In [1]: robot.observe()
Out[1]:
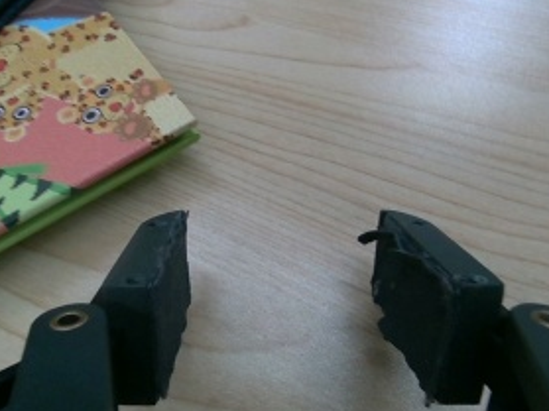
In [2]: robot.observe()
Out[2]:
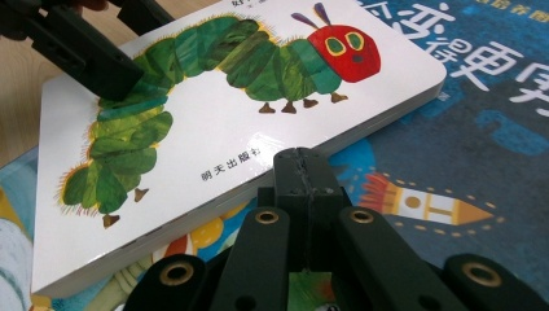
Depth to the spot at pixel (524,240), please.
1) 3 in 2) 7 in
1
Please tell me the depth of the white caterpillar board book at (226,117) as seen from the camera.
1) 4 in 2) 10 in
1
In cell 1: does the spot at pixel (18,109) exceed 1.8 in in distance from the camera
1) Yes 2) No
1
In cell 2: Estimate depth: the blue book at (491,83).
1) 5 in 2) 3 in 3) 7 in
1
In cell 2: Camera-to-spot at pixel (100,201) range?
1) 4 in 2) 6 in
1
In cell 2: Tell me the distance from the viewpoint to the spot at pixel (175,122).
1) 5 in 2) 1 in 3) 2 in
1
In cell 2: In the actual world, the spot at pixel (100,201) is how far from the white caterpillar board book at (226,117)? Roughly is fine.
2 in
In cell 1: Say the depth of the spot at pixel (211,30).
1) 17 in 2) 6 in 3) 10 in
2
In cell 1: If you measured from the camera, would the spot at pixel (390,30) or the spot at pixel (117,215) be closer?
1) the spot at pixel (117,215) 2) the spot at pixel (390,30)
1
